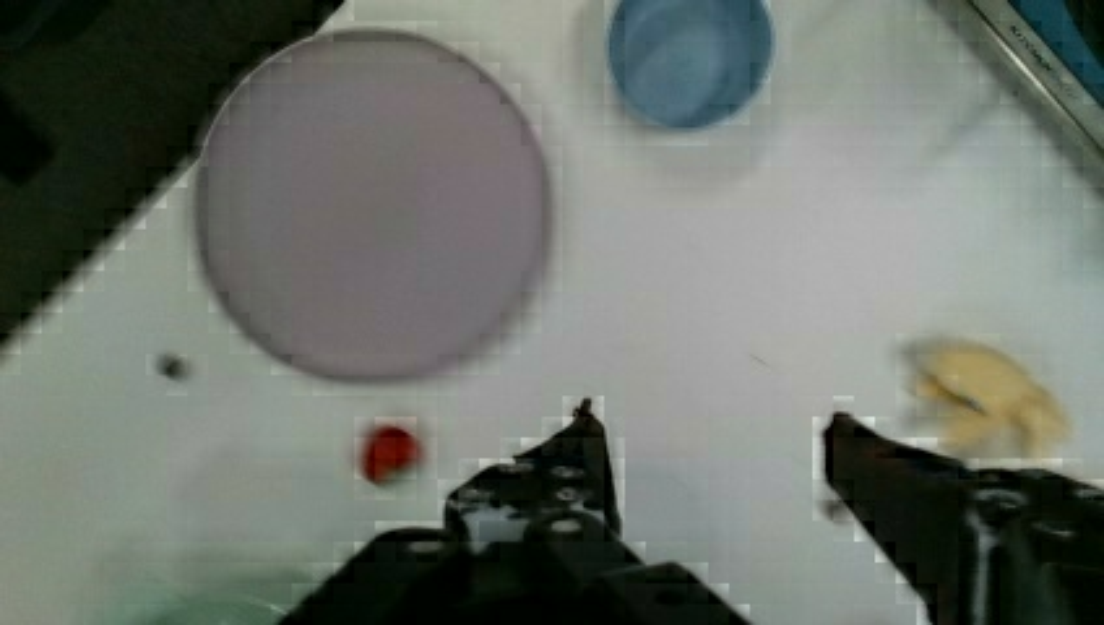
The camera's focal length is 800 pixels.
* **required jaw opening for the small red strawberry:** 38 mm
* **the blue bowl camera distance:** 537 mm
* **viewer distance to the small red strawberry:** 535 mm
